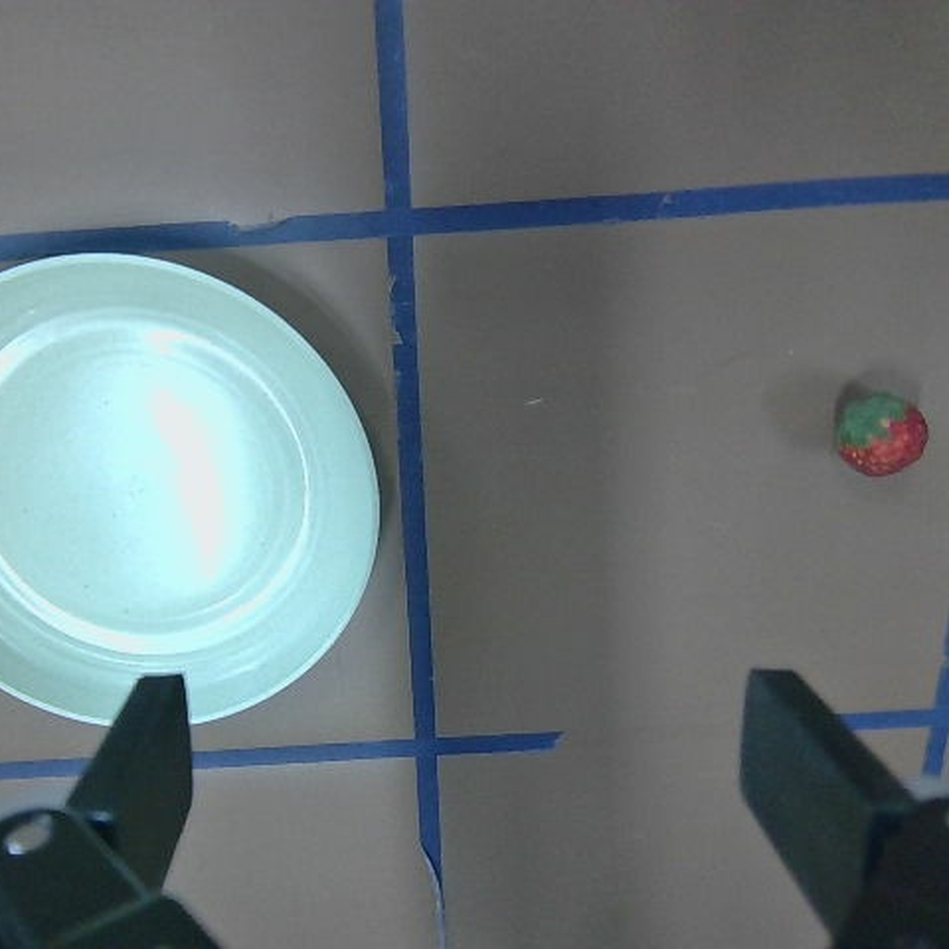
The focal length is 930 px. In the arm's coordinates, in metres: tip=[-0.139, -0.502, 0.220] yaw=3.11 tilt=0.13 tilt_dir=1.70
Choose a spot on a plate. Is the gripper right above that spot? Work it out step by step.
Plate: at (125, 479)
Going straight down, the gripper lands at: (426, 389)
Offset right in the image: about -0.122 m
Offset up in the image: about -0.034 m
Image right, in the arm's axes = (cos(yaw), sin(yaw)) = (cos(3.11), sin(3.11)) = (-1.000, 0.032)
Image up, in the arm's axes = (-sin(yaw), cos(yaw)) = (-0.032, -1.000)
Move = offset right * image right + offset up * image up = -0.122 * (-1.000, 0.032) + (-0.034) * (-0.032, -1.000) = (0.123, 0.030) m
Goal = tip + move = (-0.139, -0.502) + (0.123, 0.030) = (-0.016, -0.472) m
Distance to move = sqrt(0.123^2 + 0.030^2) = 0.127 m
Lined up (within 0.02 m)? 0.127 >= 0.02, so no
